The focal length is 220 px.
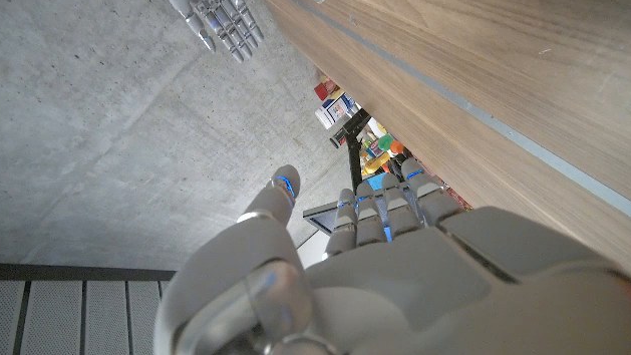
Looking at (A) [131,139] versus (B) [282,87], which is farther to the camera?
(B) [282,87]

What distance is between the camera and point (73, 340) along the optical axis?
3.263 ft

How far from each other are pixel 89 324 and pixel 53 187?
0.658m

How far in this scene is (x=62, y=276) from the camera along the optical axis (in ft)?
3.679

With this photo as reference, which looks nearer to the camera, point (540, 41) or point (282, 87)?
point (540, 41)

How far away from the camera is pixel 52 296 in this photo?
3.413 ft

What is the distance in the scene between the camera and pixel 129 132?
93.3 cm

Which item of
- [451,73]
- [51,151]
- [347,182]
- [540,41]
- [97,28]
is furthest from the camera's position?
[347,182]

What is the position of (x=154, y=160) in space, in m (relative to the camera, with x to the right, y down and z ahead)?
(-0.762, -0.070, 1.058)

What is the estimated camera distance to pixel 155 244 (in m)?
1.391

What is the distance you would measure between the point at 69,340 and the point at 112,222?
0.501m

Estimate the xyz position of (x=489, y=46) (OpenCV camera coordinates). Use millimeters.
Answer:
(164, -113, 216)

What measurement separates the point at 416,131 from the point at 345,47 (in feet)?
0.756

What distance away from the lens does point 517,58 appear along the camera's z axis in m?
0.201

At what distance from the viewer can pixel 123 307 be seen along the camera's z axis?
123.7 cm

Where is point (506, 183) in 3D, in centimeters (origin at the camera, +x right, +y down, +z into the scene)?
(28.0, 0.8, 32.7)

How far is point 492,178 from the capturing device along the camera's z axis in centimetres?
34.7

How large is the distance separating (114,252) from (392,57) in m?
1.674

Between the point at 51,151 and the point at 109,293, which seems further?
the point at 109,293

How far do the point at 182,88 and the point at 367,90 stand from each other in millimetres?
790

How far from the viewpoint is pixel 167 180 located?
3.788ft

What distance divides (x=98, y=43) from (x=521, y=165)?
1125 millimetres

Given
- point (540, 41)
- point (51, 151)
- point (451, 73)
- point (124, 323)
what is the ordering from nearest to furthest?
point (540, 41) < point (451, 73) < point (51, 151) < point (124, 323)
